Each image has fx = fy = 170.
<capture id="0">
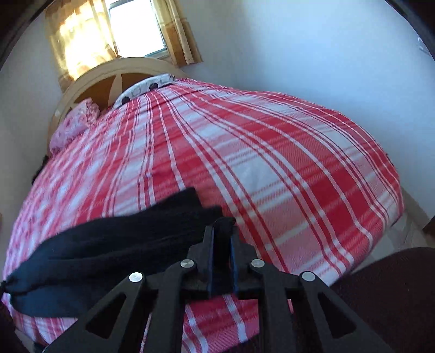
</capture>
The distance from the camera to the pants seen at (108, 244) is 14.7 cm.
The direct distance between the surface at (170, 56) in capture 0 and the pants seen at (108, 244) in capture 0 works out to 191.8 cm.
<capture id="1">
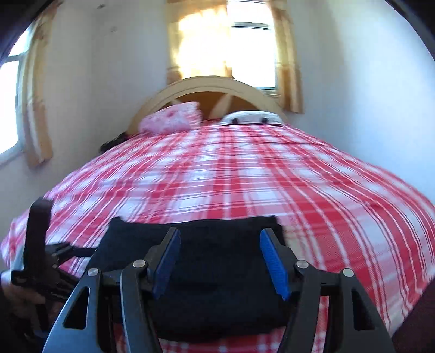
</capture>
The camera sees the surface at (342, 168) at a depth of 48.2 cm.
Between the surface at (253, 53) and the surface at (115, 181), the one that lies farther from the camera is the surface at (253, 53).
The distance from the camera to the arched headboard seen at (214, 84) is 156.6 cm.
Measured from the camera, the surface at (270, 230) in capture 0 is 15.2 cm away.
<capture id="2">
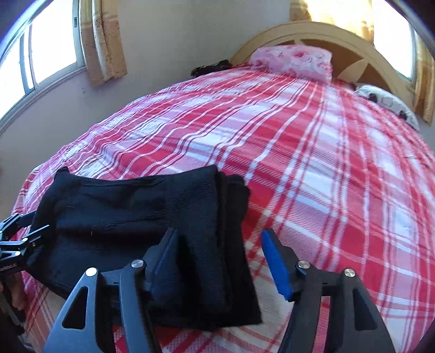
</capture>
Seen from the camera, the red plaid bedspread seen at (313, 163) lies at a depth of 20.6 cm.
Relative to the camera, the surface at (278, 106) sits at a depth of 36.1 cm.
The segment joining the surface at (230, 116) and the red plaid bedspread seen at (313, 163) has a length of 18.5 cm.
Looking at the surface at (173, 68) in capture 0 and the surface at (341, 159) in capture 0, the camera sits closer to the surface at (341, 159) in capture 0.
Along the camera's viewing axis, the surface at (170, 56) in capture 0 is 132.3 cm out.
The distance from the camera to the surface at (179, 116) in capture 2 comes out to 33.8 cm.
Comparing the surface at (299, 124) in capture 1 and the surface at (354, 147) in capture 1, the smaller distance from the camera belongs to the surface at (354, 147) in capture 1.
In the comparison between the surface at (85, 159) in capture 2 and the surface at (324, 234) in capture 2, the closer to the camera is the surface at (324, 234) in capture 2.
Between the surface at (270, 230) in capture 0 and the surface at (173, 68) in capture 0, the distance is 183.8 cm.
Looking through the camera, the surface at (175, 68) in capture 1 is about 148.1 cm away.
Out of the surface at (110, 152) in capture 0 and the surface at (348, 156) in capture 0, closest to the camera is the surface at (348, 156) in capture 0.
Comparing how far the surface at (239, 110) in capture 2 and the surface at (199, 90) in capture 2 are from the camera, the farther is the surface at (199, 90) in capture 2.
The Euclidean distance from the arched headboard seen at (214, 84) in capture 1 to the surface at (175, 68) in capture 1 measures 50.1 cm.
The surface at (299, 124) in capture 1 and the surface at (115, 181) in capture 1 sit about 199.8 cm from each other.
